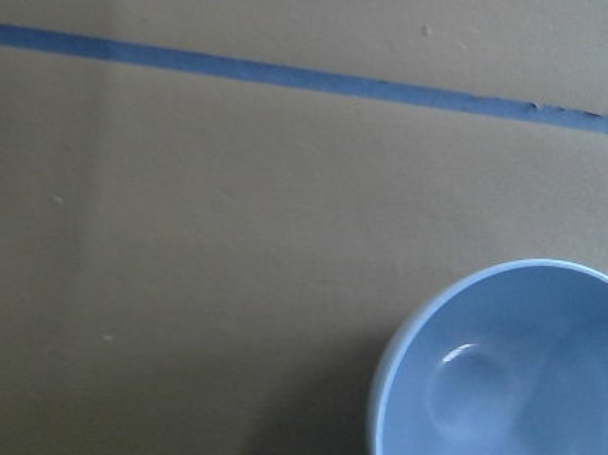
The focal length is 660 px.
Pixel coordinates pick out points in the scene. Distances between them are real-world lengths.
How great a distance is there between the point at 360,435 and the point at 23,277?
0.164 meters

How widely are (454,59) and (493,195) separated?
69mm

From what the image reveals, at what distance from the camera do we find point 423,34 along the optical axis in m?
0.321

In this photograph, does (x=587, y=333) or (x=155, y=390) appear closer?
(x=155, y=390)

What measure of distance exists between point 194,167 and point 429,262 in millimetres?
118

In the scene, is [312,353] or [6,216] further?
[312,353]

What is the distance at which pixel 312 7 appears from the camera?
1.018 feet

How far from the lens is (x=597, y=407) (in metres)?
0.312

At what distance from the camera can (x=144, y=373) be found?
286 millimetres

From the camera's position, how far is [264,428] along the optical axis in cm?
29.5

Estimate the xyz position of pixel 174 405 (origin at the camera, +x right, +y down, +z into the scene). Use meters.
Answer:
(-0.056, 0.077, 0.287)

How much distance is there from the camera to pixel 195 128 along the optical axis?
0.296 metres

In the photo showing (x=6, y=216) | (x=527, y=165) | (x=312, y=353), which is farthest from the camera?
(x=527, y=165)

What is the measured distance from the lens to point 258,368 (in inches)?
11.65

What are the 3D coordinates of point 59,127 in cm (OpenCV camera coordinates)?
(-10.7, -4.4, 28.3)

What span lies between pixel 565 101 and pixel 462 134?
5.9 cm

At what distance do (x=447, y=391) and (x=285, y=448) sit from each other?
0.256 feet

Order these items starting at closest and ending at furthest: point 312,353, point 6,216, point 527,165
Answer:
point 6,216, point 312,353, point 527,165

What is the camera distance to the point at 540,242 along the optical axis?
1.073ft

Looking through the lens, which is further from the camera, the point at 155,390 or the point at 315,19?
the point at 315,19

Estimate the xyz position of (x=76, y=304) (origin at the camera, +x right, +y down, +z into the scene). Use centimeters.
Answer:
(-9.8, 3.3, 28.1)

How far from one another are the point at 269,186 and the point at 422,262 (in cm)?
8.0

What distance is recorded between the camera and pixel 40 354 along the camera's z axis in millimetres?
277
